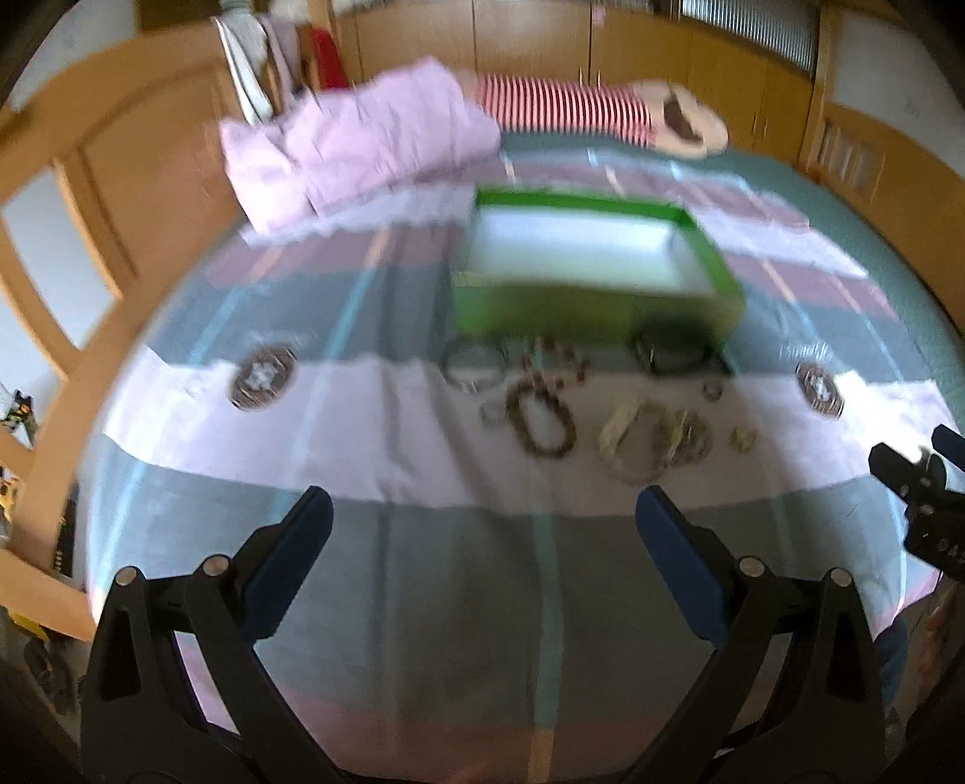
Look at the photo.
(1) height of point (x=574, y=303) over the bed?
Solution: 0.048 m.
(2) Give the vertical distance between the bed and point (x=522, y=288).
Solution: 0.061 m.
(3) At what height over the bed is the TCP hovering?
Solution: 0.127 m.
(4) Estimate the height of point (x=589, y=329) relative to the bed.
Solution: 0.018 m.
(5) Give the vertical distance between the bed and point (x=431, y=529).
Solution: 0.000 m.
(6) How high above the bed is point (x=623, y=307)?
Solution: 0.048 m.
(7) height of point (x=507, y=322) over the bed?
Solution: 0.022 m.
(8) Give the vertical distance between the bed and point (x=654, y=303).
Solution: 0.056 m.
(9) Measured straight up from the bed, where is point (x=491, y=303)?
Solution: 0.044 m.
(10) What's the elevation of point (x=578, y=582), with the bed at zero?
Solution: 0.000 m.
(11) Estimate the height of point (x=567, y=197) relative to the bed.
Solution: 0.061 m.
